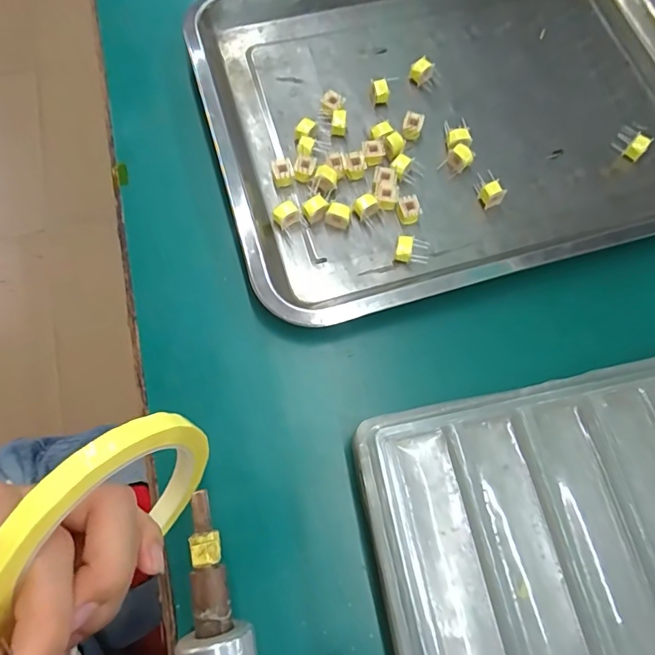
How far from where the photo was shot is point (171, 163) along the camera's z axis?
1.147 ft

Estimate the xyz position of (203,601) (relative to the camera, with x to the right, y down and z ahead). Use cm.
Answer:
(-4.0, 8.7, 15.2)

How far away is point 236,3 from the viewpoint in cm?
37.1

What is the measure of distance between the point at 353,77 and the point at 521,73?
0.14 meters

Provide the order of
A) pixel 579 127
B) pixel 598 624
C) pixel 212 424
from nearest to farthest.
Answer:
pixel 598 624, pixel 212 424, pixel 579 127

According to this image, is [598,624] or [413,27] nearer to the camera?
[598,624]

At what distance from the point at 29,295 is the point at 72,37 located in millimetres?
800

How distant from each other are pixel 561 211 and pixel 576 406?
155 mm

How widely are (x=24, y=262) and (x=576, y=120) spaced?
1147 mm

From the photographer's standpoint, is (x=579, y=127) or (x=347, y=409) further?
(x=579, y=127)

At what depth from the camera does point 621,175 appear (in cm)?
35.8

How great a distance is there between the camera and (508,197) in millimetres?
346

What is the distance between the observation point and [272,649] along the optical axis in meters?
0.25

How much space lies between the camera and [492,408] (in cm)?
24.9

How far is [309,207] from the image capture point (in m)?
0.33

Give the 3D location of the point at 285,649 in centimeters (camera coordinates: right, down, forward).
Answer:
(-2.2, 17.0, 25.2)

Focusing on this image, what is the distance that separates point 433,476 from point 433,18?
36.4 cm

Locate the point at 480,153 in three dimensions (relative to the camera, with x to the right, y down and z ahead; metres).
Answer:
(0.115, -0.130, 0.358)

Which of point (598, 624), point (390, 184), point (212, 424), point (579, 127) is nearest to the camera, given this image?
point (598, 624)

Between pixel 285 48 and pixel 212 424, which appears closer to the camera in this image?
pixel 212 424

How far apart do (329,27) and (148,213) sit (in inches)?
8.41

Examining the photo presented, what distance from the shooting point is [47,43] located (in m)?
1.39

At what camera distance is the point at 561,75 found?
39.0 cm
